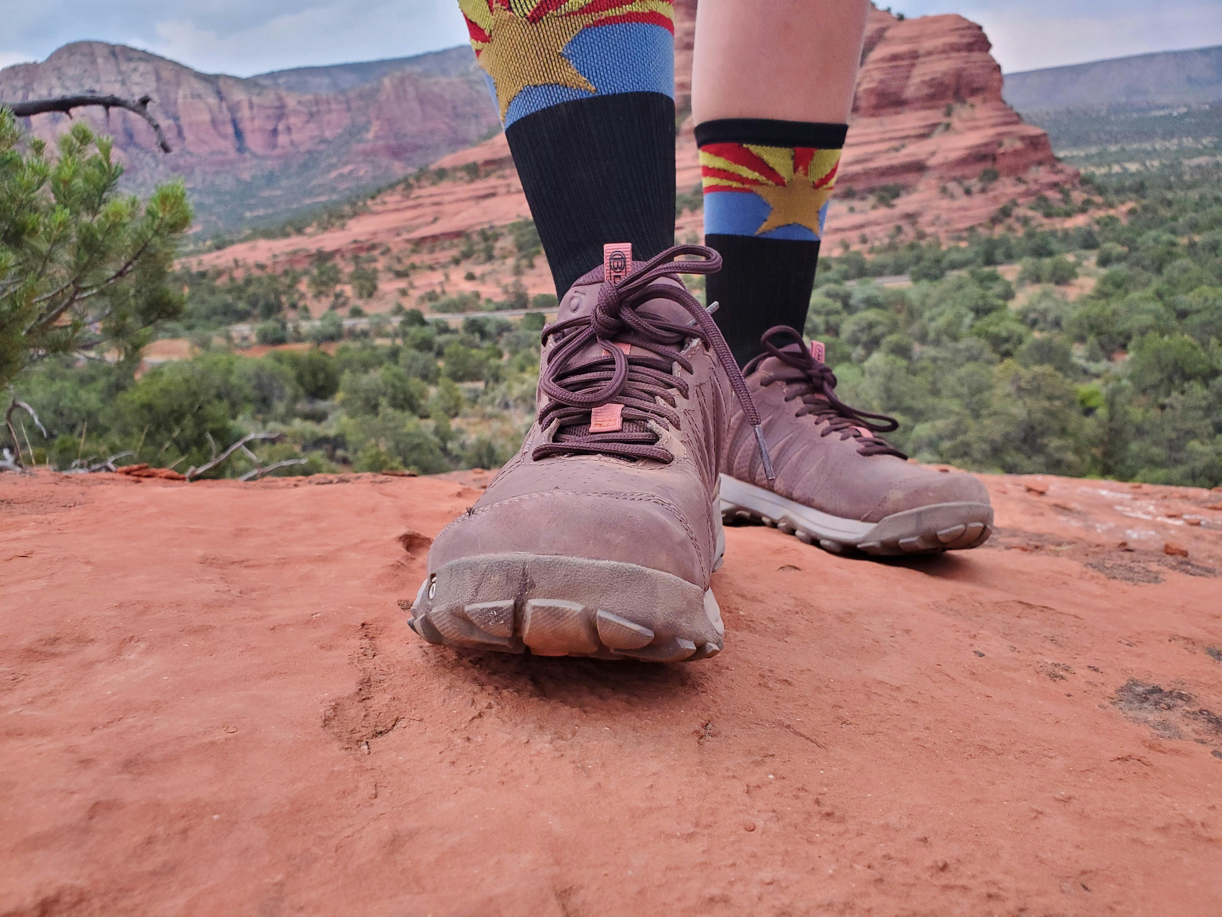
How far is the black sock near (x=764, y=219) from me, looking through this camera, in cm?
~64 cm
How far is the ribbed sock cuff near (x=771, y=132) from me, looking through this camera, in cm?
~62 cm
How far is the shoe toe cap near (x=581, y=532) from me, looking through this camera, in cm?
~35 cm
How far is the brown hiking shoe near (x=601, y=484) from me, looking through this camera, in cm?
~38 cm
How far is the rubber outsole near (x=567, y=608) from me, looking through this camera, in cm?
~33 cm
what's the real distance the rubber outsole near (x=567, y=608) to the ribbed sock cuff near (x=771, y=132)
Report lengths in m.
~0.39 m
